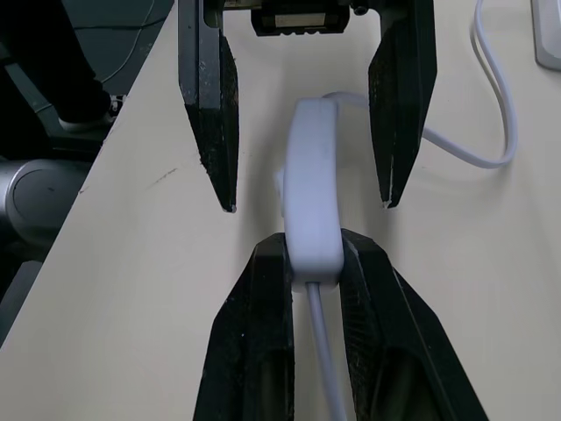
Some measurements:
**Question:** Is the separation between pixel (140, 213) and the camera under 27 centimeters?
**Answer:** yes

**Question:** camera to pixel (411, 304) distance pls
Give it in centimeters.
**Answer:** 6.7 centimeters

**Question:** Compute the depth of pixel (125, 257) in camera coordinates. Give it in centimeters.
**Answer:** 17.1 centimeters

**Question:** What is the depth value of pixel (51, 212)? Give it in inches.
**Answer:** 12.0 inches

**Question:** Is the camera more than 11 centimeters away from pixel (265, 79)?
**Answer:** yes

